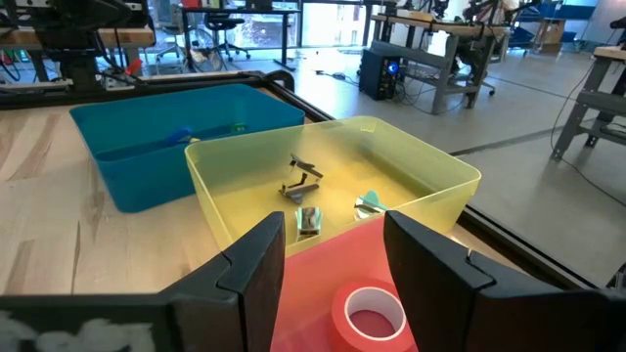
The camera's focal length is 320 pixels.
Input: Depth comparison between pixel (230,150) and the pinkish-red roll at (369,312): which is farther?
Output: pixel (230,150)
Input: Estimate the depth separation of pixel (202,232) relative to pixel (258,337).
Output: 24.5 cm
Input: How far off is pixel (122,104) from whoever took this picture?
Output: 44.3 cm
